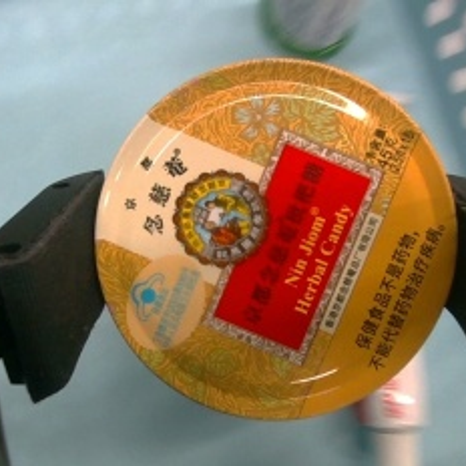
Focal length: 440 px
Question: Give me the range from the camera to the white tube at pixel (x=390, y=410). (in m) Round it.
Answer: About 0.14 m from the camera.

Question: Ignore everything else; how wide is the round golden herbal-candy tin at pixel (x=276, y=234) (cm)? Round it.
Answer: Roughly 6 cm.

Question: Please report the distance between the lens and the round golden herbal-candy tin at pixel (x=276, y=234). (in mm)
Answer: 77 mm, roughly.

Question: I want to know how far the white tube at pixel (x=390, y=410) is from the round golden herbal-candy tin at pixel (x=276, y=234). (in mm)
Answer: ~92 mm

